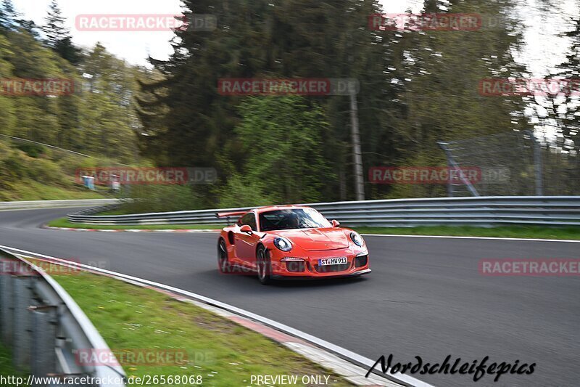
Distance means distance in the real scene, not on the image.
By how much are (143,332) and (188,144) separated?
31.3 m

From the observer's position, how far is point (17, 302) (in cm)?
574

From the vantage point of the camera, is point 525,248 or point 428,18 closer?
point 525,248

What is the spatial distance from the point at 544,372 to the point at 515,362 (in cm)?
28

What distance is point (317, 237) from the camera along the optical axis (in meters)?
9.86

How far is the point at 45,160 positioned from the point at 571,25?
5483 cm

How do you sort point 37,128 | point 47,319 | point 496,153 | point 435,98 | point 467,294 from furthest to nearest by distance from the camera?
point 37,128 → point 435,98 → point 496,153 → point 467,294 → point 47,319

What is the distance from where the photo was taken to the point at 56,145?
77.6 metres

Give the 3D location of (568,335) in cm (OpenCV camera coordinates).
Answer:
(261, 132, 595)

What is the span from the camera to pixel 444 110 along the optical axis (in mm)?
26375

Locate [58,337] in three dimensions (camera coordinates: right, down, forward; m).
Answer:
(-1.45, 0.90, 3.99)

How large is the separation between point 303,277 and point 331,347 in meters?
3.47

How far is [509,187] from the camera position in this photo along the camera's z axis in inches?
625

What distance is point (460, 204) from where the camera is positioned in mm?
16500

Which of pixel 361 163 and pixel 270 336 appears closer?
pixel 270 336

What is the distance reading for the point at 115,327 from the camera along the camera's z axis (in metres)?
6.96

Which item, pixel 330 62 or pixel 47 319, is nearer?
pixel 47 319

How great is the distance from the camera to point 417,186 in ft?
80.6

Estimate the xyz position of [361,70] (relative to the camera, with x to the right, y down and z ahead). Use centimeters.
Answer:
(339, -581, 3016)

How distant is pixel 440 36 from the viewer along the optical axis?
27.1m

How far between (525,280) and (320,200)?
73.7 ft

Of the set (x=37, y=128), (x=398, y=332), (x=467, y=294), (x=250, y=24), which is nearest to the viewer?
(x=398, y=332)

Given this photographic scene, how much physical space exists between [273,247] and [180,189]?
1086 inches
